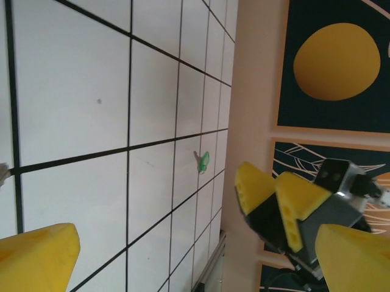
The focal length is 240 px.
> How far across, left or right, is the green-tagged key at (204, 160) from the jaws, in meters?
0.016m right
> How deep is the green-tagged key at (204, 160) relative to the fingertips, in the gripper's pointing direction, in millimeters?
Approx. 309mm
